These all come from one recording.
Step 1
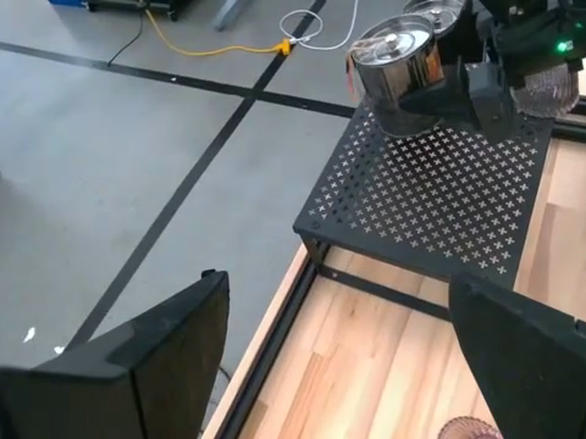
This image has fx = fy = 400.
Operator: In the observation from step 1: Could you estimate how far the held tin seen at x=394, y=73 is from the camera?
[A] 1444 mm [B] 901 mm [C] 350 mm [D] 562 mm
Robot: C
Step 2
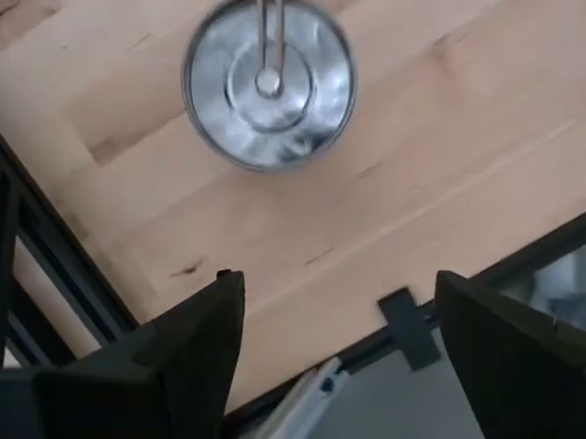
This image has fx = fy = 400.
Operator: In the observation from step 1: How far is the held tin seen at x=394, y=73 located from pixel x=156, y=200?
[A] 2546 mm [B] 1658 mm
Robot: B
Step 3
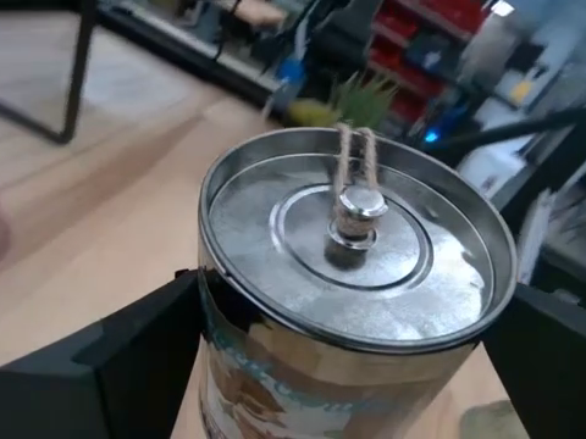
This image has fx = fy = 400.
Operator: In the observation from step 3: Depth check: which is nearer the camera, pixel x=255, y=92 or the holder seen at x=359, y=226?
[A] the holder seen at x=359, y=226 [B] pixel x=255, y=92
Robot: A
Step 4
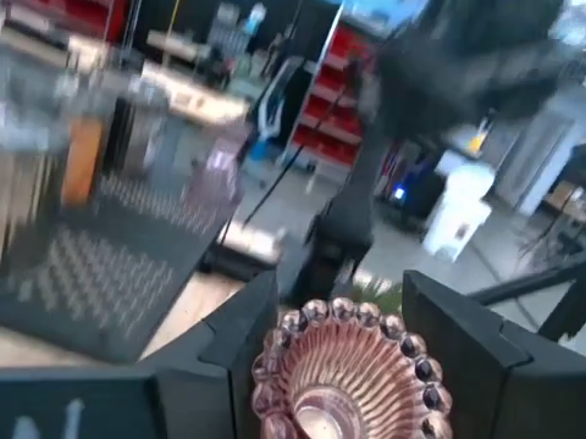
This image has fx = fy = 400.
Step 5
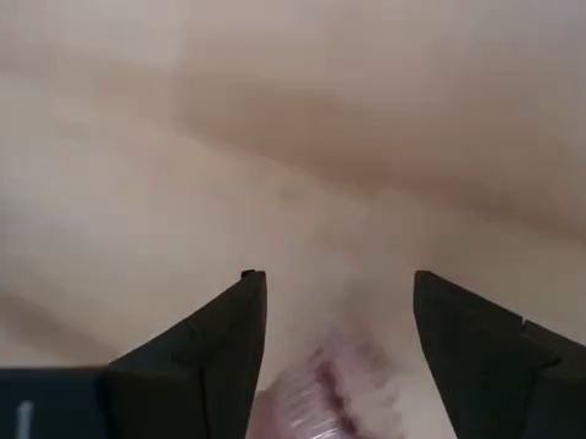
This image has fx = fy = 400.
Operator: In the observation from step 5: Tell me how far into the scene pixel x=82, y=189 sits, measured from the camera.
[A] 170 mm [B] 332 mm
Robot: A
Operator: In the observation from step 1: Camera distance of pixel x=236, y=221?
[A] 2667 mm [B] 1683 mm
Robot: B
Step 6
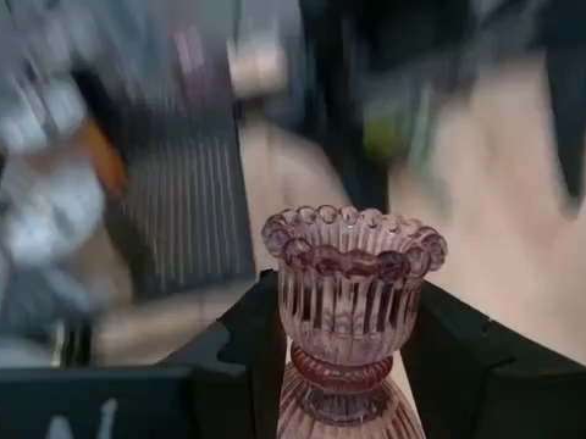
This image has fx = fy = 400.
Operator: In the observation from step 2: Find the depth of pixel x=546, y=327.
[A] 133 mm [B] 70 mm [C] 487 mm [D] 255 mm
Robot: B
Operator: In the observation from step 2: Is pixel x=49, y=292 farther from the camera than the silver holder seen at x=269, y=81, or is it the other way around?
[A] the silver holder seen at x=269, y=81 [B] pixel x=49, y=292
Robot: B
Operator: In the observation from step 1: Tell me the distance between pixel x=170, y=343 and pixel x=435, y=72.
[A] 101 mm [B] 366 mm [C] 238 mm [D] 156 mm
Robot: B
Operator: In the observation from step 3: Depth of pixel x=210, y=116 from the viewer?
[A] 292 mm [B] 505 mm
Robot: B
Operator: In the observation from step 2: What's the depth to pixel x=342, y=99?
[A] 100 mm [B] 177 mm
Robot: B
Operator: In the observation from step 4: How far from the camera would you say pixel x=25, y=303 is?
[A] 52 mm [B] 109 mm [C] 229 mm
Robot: C
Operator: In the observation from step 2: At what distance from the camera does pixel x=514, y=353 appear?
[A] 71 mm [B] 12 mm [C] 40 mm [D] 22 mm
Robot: A
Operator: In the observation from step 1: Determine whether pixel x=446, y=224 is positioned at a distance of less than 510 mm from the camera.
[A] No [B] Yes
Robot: B
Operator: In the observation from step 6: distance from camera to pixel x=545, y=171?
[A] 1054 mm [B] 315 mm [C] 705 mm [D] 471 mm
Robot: D
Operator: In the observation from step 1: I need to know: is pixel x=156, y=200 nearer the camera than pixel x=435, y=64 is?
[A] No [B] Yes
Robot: A
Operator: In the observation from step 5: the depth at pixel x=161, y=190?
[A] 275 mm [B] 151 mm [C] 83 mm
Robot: B
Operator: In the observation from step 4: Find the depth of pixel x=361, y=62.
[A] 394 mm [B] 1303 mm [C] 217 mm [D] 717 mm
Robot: C
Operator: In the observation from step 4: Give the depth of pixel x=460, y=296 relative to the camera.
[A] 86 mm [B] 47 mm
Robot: A
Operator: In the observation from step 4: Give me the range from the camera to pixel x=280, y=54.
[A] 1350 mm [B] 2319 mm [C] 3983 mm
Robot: C
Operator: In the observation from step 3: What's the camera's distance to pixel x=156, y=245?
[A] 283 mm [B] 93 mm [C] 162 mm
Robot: A
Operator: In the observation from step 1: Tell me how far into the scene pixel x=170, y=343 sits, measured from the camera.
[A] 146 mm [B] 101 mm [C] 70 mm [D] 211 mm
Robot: C
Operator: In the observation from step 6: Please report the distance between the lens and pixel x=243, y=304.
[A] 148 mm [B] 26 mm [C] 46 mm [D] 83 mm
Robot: D
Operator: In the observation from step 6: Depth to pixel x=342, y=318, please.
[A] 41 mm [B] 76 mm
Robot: B
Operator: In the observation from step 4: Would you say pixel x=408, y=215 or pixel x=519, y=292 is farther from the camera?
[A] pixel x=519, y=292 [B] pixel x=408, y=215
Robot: B
